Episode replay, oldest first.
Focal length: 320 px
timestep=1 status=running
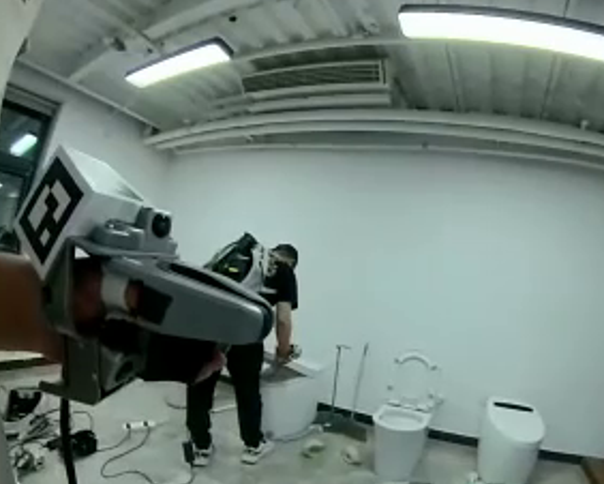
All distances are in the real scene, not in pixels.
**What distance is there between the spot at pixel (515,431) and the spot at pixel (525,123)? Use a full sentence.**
The spot at pixel (515,431) and the spot at pixel (525,123) sit about 2.15 m from each other.

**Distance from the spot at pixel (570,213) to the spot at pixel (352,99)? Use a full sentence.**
The vector from the spot at pixel (352,99) to the spot at pixel (570,213) has a length of 1.95 m.

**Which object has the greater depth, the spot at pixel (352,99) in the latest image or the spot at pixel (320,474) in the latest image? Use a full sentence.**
Of the pair the spot at pixel (352,99) in the latest image and the spot at pixel (320,474) in the latest image, the one farther out is the spot at pixel (352,99) in the latest image.

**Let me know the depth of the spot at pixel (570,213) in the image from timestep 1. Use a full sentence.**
From where the picture was taken, the spot at pixel (570,213) in the image from timestep 1 is about 1.99 m away.

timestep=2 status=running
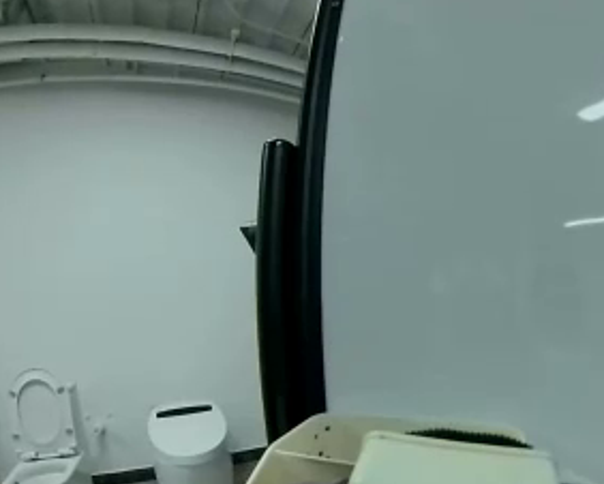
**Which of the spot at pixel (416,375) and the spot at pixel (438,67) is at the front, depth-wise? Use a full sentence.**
Of the spot at pixel (416,375) and the spot at pixel (438,67), nearest the camera position is the spot at pixel (416,375).

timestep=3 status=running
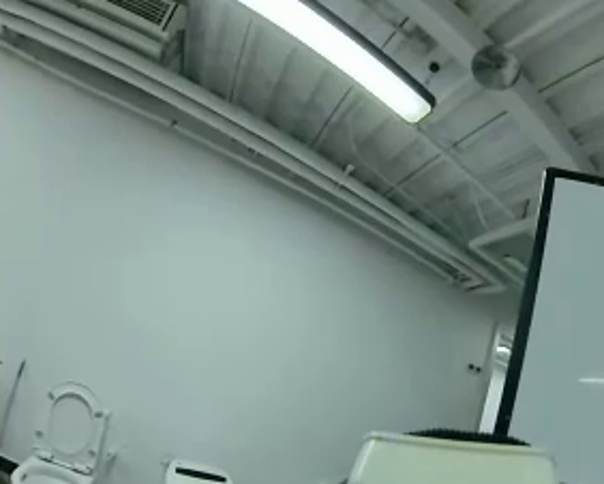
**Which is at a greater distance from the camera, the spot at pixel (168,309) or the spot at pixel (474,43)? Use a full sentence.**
Measured from the camera, the farther of the spot at pixel (168,309) and the spot at pixel (474,43) is the spot at pixel (168,309).

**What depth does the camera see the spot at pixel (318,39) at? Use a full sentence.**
Seen from the camera, the spot at pixel (318,39) lies at a depth of 1.45 m.

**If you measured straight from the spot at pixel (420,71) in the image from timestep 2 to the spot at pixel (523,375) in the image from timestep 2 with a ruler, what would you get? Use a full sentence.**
Between the spot at pixel (420,71) in the image from timestep 2 and the spot at pixel (523,375) in the image from timestep 2, the distance is 0.18 m.

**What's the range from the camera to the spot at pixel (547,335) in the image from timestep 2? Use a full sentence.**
The scene depth at the spot at pixel (547,335) in the image from timestep 2 is 0.12 m.

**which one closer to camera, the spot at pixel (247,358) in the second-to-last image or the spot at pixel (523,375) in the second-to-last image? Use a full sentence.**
Between the spot at pixel (247,358) in the second-to-last image and the spot at pixel (523,375) in the second-to-last image, the one closer to the camera is the spot at pixel (523,375) in the second-to-last image.

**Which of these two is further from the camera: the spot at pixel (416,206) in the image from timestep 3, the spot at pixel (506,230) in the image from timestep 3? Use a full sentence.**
From the camera's viewpoint, the farther of the spot at pixel (416,206) in the image from timestep 3 and the spot at pixel (506,230) in the image from timestep 3 is the spot at pixel (416,206) in the image from timestep 3.

